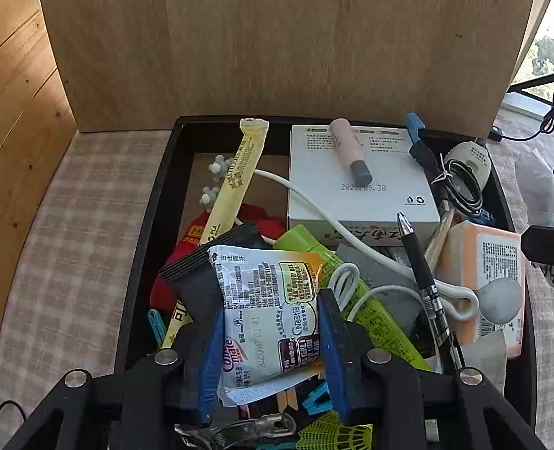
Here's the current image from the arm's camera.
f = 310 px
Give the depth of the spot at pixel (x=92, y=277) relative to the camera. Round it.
About 28 centimetres from the camera.
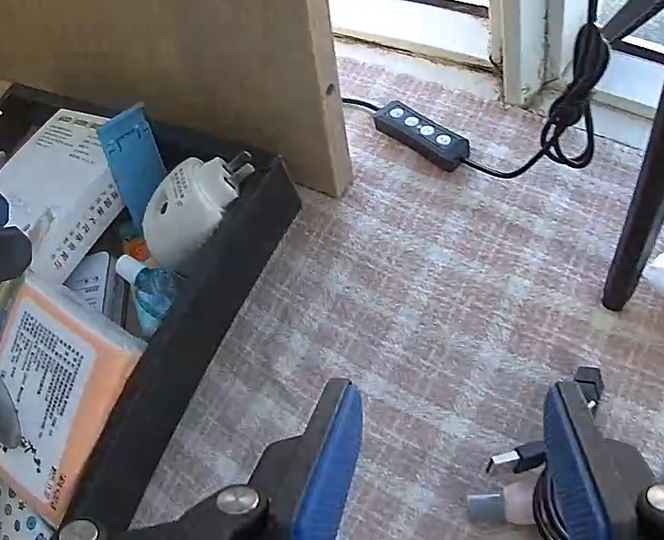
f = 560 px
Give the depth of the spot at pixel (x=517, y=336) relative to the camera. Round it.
About 27 centimetres from the camera.
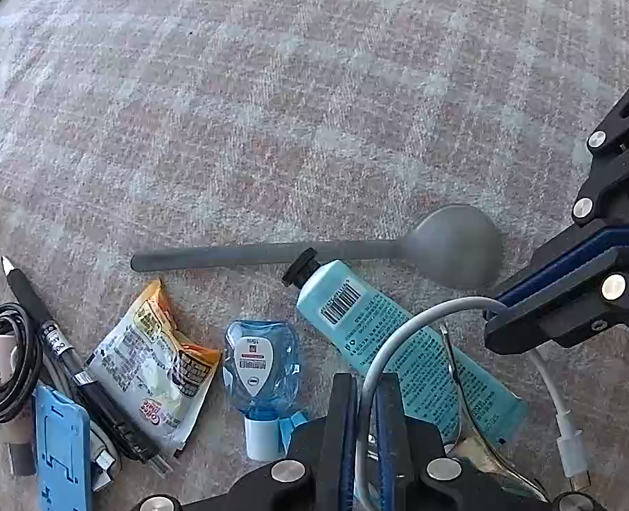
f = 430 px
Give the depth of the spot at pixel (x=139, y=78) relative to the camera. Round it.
About 21 centimetres from the camera.
